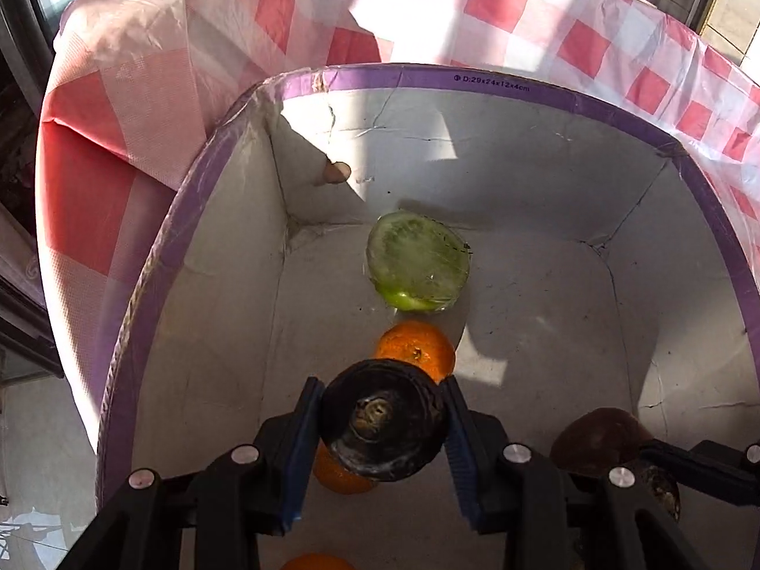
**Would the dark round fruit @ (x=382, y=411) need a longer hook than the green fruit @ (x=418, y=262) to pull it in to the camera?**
no

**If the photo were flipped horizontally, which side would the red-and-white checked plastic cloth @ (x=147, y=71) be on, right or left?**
right

